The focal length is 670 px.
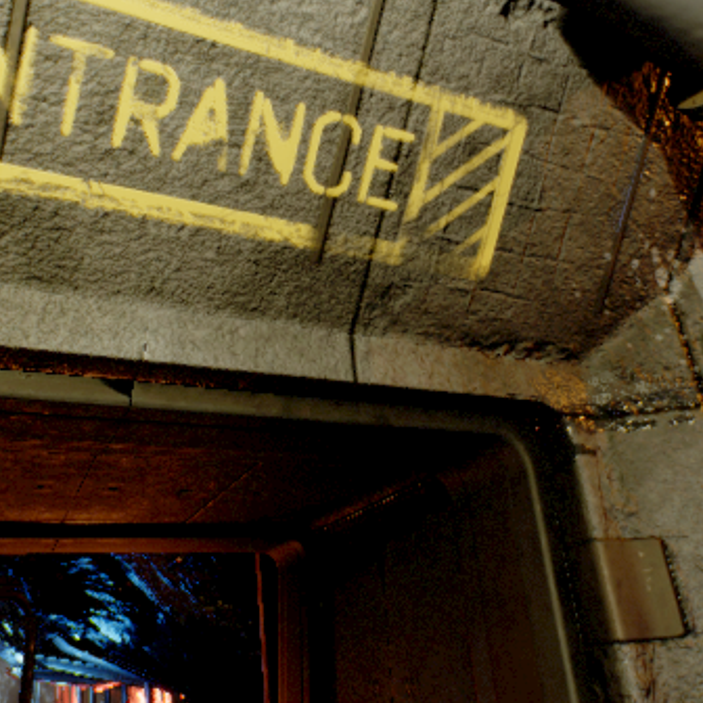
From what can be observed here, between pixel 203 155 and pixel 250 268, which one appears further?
pixel 250 268

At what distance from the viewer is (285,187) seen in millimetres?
1298

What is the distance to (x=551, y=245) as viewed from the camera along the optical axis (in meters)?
1.57

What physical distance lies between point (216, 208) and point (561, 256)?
2.74 feet

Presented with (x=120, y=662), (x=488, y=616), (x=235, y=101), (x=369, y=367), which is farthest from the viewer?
(x=120, y=662)

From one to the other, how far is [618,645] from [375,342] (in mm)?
779

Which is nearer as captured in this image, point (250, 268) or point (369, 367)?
point (250, 268)

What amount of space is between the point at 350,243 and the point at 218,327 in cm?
32

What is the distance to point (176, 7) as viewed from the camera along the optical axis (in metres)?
1.11

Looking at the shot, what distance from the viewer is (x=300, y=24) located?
1194 millimetres

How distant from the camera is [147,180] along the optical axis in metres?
1.21

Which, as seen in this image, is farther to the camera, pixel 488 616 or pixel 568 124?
pixel 488 616

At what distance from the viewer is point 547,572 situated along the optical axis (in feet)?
5.23

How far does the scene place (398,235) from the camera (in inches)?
55.9

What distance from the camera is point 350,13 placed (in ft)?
4.00

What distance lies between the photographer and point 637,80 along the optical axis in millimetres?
1497

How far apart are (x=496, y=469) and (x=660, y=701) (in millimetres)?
562

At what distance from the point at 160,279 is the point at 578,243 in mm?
977

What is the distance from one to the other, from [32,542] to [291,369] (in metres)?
1.71

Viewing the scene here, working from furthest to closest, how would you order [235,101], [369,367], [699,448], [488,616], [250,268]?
1. [488,616]
2. [699,448]
3. [369,367]
4. [250,268]
5. [235,101]

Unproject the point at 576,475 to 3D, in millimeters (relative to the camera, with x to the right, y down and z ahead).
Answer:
(518, 271, 1600)

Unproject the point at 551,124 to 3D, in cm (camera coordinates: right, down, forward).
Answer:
(46, -52, 146)

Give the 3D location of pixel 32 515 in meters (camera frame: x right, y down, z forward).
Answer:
(-1.07, 0.52, 2.41)
